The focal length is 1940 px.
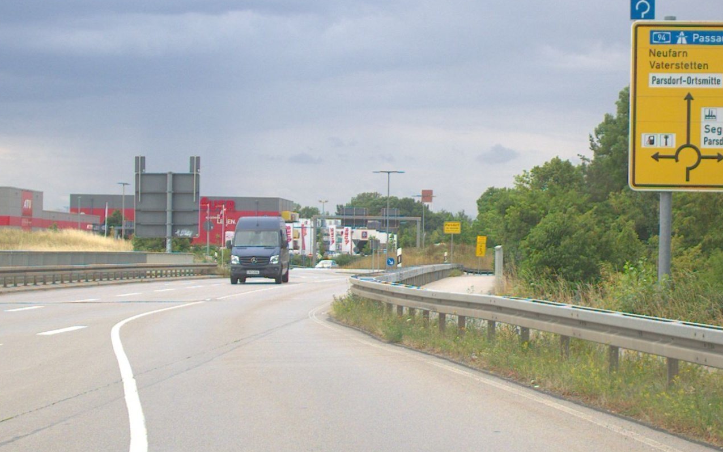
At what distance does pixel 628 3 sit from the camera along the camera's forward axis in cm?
3237

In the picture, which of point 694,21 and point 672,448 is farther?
point 694,21

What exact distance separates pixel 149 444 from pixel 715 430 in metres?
4.20

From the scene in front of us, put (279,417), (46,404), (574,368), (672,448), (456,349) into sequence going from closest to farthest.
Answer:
(672,448)
(279,417)
(46,404)
(574,368)
(456,349)

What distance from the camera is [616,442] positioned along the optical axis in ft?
47.3

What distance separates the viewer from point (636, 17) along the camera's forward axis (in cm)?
3221

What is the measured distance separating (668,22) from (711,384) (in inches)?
583

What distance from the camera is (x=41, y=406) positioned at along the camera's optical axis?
1762 cm

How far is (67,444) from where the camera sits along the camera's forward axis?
14.3m

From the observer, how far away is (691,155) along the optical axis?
32.1m

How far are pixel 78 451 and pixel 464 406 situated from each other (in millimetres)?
4675

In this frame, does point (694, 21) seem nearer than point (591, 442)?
No

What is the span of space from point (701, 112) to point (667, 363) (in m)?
12.7

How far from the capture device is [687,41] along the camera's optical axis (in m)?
32.2

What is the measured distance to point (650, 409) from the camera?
16444 mm

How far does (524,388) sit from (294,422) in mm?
3942

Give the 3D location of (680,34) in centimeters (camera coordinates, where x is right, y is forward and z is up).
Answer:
(528, 3221, 314)

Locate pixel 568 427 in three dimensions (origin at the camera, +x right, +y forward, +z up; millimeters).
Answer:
(1656, 15503, -1601)

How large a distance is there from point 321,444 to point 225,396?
4502mm

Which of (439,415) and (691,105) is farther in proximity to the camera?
(691,105)

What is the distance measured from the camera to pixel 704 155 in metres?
32.1

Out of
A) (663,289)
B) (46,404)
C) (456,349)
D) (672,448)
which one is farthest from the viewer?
(663,289)

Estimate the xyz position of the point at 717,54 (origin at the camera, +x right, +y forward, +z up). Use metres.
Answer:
(5.89, 32.13, 2.82)
